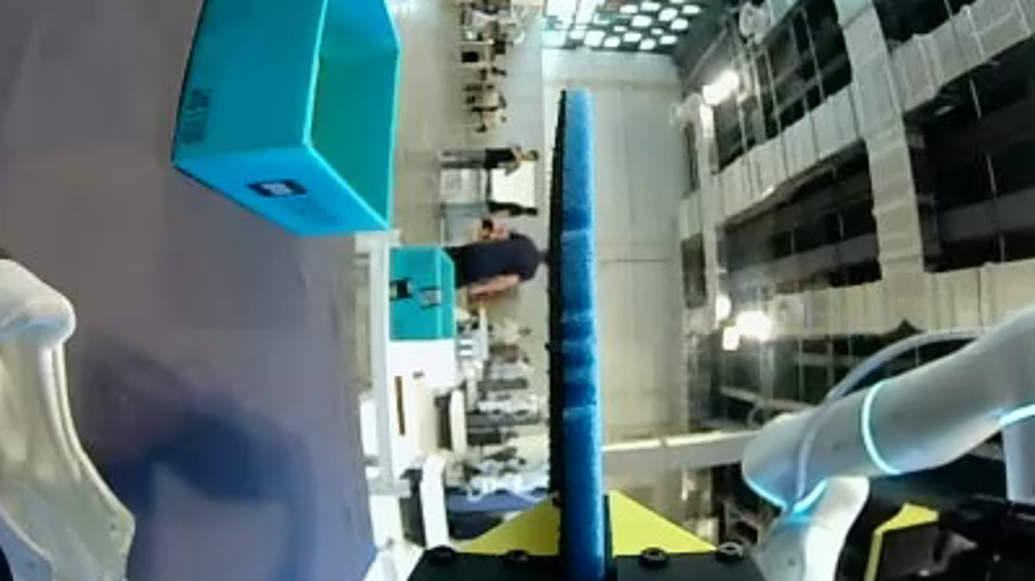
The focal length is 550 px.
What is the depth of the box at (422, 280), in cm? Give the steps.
Real span ≈ 27.4 cm
Edge pixels: (422, 247), (422, 338)
Span in pixels = 338 − 247 = 91 px
Depth = focal length × real span / span in pixels = 550 × 27.4 / 91 = 165.6 cm
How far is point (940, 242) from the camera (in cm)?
450.2
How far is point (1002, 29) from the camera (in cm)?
324.2
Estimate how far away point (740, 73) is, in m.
7.475
